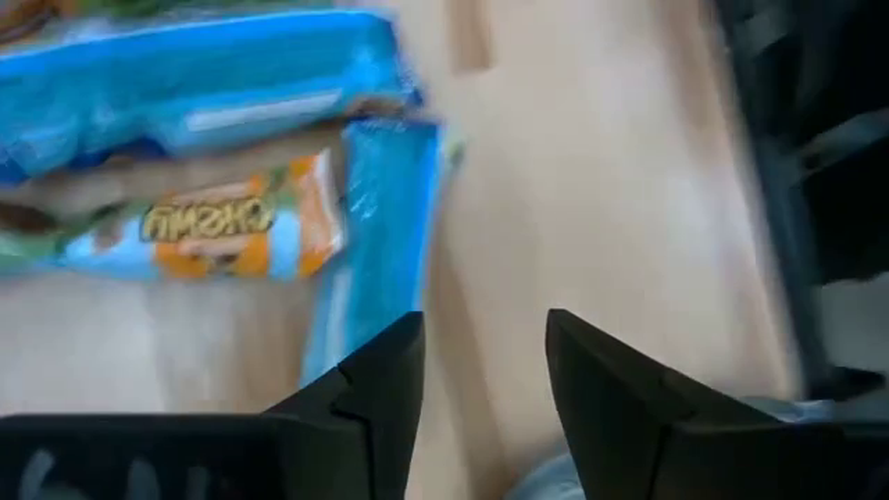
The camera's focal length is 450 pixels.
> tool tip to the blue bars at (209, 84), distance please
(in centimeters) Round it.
11 cm
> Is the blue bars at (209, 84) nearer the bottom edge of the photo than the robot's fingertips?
no
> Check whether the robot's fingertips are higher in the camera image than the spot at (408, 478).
yes
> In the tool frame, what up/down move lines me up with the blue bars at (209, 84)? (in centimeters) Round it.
6 cm up
